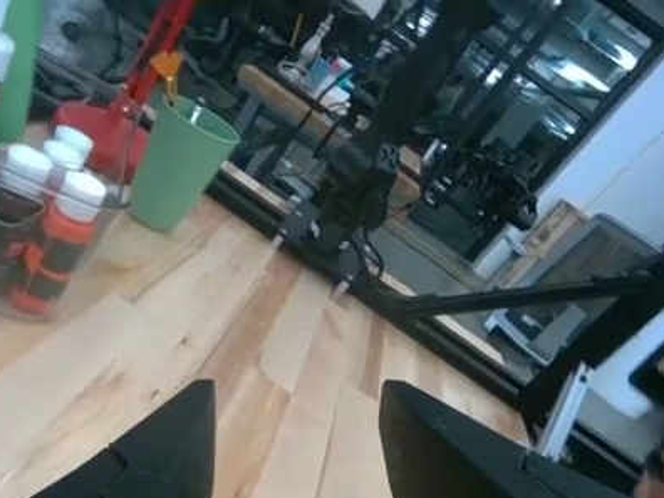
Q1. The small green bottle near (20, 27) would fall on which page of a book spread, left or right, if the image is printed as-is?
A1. left

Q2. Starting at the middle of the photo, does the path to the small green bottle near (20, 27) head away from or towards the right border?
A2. away from

